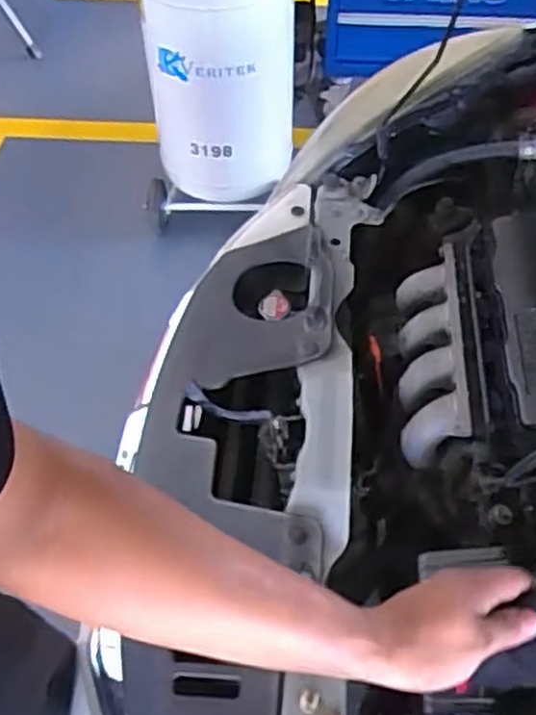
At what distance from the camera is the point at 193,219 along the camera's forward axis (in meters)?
2.065

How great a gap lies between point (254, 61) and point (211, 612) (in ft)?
4.835

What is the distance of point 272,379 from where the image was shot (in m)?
0.835

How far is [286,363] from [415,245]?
0.411 meters

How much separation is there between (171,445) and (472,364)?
0.344 m

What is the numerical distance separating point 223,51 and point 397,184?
819mm

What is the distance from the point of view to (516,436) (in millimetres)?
738

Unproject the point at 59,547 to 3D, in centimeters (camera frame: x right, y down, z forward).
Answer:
(-11.7, 10.6, 40.7)

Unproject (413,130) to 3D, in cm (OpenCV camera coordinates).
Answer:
(21.3, -33.3, 105.2)

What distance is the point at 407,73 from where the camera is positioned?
42.27 inches

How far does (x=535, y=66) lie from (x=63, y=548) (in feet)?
3.419

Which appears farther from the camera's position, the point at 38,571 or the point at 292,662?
the point at 292,662

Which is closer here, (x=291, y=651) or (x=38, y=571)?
(x=38, y=571)

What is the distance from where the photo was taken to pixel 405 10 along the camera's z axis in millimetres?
1988

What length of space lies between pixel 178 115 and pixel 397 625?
155.7cm

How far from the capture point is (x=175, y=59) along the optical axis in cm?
167.8

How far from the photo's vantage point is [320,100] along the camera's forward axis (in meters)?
2.236

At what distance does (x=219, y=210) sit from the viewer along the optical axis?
196.5 centimetres

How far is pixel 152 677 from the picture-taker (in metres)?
0.655

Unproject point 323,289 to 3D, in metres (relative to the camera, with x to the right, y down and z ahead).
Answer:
(0.073, -0.089, 0.937)
